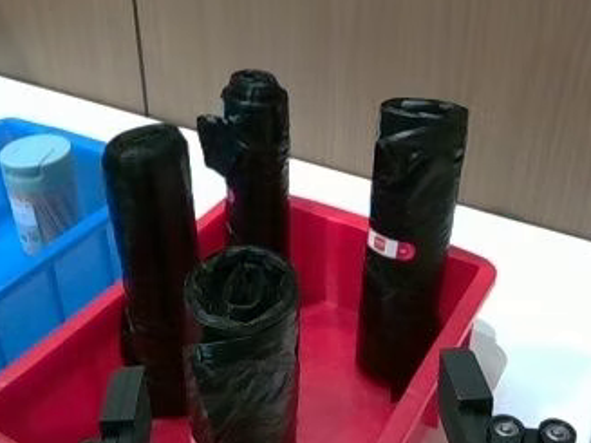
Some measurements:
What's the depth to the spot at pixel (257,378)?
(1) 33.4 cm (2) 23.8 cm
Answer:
2
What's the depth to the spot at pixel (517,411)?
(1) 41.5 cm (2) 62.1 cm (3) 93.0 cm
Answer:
1
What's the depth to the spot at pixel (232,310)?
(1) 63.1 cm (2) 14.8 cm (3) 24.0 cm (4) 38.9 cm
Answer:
3
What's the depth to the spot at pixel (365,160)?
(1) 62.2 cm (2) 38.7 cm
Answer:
1
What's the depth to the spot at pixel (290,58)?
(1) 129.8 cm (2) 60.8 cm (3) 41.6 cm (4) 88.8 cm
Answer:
2
